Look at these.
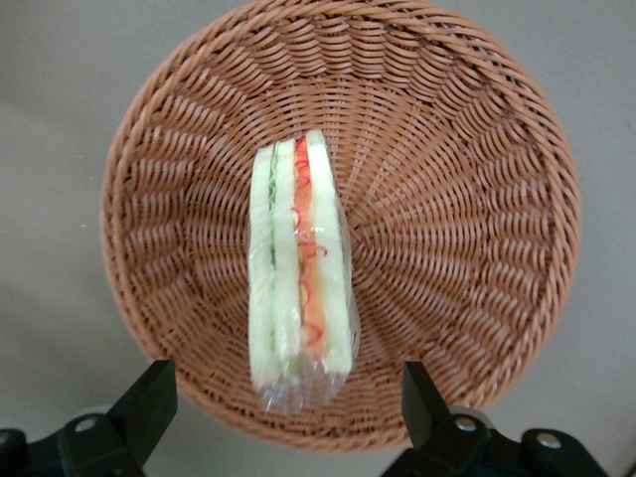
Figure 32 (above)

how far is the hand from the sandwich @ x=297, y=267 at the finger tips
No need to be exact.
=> The gap is 51mm.
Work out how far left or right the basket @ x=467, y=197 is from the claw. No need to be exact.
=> Probably 113mm to the right.
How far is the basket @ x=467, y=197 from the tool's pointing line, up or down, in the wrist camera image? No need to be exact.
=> Estimate: 66mm up.
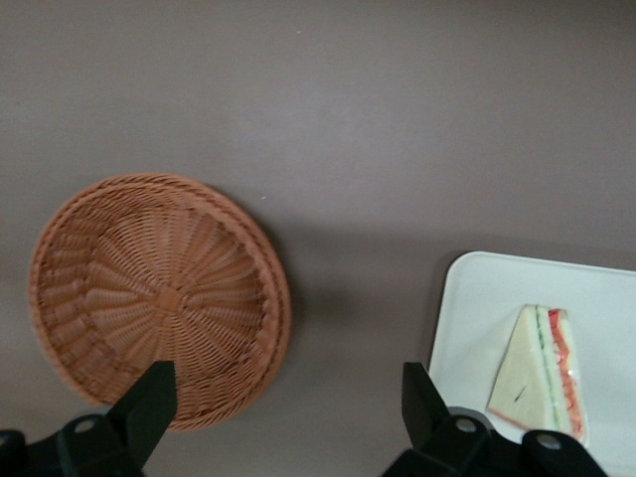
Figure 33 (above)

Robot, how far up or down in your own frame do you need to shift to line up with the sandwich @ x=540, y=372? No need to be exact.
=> Looks like 120mm down.
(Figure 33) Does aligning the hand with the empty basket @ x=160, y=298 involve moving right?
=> no
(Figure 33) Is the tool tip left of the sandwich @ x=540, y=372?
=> yes
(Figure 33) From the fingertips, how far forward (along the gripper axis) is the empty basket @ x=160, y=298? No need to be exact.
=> Roughly 289mm.
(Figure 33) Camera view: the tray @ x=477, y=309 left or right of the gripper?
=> Right!
